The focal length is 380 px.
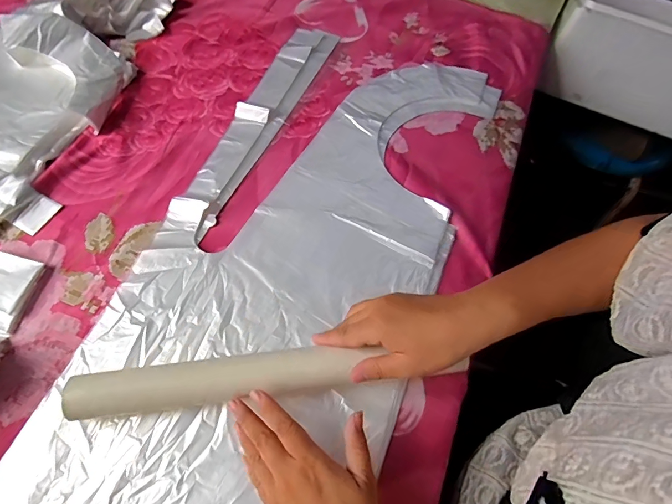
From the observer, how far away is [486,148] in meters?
0.521

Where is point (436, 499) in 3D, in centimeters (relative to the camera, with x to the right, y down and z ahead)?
(8.6, 21.4, 33.5)

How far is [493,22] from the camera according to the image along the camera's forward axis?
620 millimetres

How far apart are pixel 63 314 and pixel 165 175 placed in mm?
199

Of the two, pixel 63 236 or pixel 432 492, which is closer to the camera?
pixel 432 492

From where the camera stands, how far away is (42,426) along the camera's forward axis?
337 mm

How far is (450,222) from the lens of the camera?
460 mm

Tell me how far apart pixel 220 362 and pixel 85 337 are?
149 mm

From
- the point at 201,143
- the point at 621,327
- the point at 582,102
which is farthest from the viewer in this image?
the point at 582,102

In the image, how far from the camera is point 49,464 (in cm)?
32.3

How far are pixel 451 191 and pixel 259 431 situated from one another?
345 mm

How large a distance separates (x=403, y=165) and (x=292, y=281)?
0.694 feet

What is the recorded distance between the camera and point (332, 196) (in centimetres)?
46.9

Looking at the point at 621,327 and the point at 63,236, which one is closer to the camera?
the point at 621,327

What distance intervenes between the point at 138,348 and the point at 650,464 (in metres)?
0.402

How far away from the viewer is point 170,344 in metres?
0.379

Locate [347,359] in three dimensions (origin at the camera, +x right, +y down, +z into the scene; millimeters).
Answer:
(10, 97, 345)

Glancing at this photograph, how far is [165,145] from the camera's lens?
0.496 meters

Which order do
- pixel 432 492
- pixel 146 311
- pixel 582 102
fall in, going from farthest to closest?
1. pixel 582 102
2. pixel 146 311
3. pixel 432 492

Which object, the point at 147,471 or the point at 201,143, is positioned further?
the point at 201,143

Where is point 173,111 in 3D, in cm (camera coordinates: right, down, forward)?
(-23.1, -19.8, 52.4)

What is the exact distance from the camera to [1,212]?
426 millimetres

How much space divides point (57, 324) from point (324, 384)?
0.951 ft
